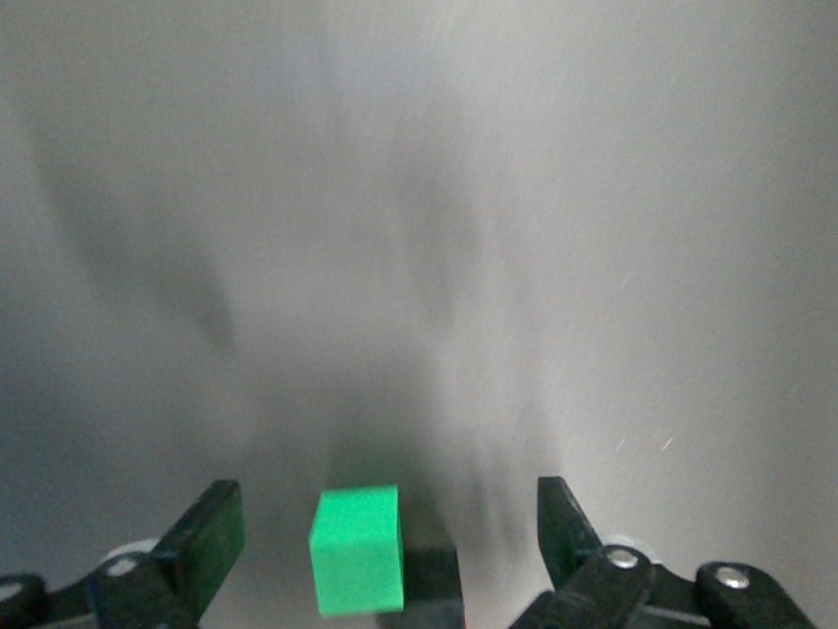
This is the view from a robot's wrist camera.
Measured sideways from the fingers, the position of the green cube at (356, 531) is 1.6 cm to the left.
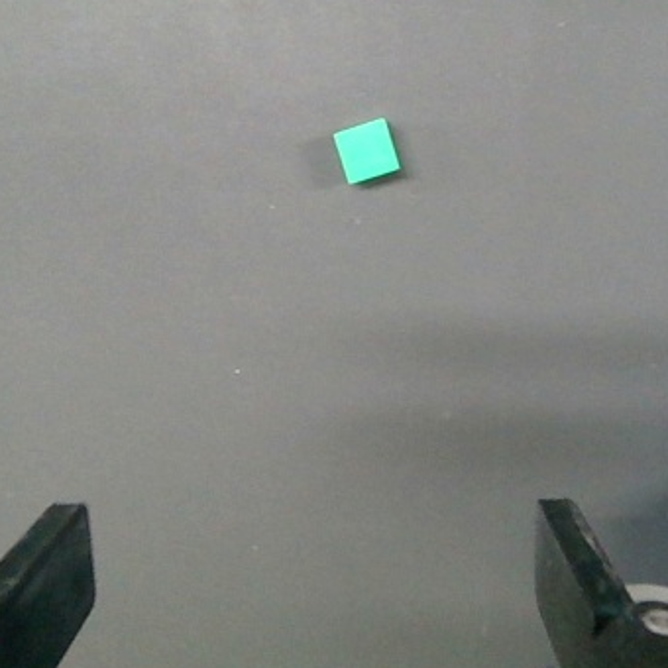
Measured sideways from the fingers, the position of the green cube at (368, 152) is 1.3 cm to the right.
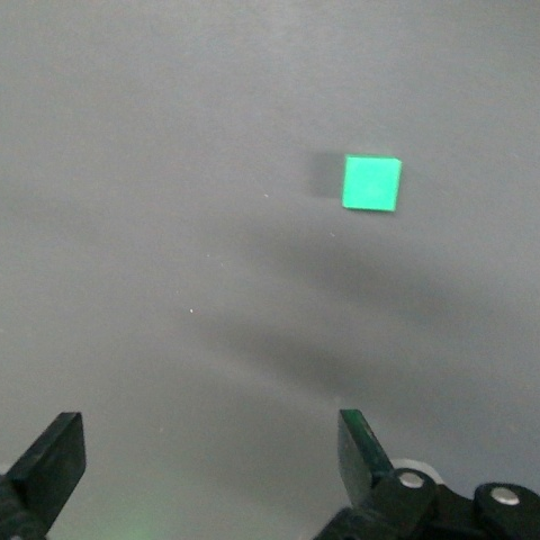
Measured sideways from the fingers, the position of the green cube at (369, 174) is 10.1 cm to the right.
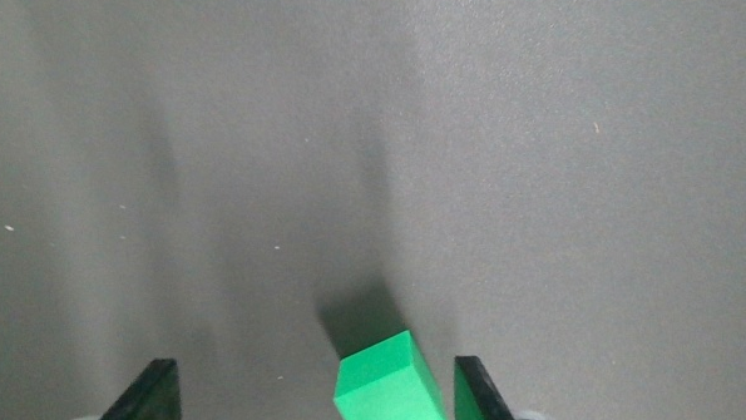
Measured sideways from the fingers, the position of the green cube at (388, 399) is 2.6 cm to the right.
